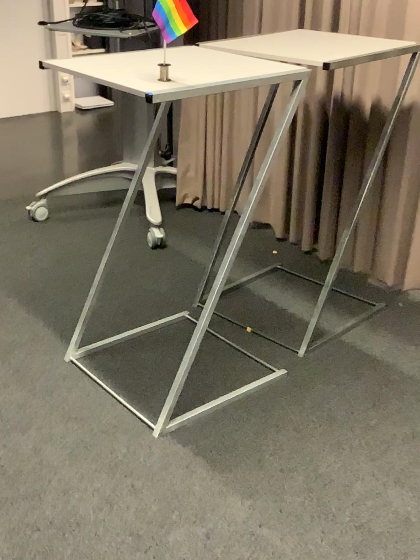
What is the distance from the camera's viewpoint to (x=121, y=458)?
2256 millimetres

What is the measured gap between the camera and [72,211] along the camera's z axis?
13.7 feet

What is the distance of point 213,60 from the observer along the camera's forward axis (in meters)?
2.38

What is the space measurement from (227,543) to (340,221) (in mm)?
1361

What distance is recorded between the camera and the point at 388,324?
3070mm

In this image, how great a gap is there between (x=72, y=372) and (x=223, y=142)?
1.79 meters

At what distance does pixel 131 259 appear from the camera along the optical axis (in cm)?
359

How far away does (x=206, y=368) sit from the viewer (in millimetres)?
2706

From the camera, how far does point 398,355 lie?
9.38ft

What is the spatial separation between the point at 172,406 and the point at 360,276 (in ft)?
4.25

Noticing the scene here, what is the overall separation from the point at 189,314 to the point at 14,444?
0.87 metres

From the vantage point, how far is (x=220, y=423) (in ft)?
7.95

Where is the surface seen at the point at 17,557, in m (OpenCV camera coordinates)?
(-0.50, 0.72, 1.88)

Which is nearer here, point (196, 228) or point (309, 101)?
point (309, 101)

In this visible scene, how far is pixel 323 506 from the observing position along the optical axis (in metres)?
2.08

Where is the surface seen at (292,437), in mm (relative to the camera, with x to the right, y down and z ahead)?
(265, 508, 2370)

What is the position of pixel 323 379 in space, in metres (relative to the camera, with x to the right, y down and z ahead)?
(0.41, 0.36, 2.69)

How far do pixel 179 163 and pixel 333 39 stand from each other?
161 centimetres

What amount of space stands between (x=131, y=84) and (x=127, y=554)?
4.15 feet
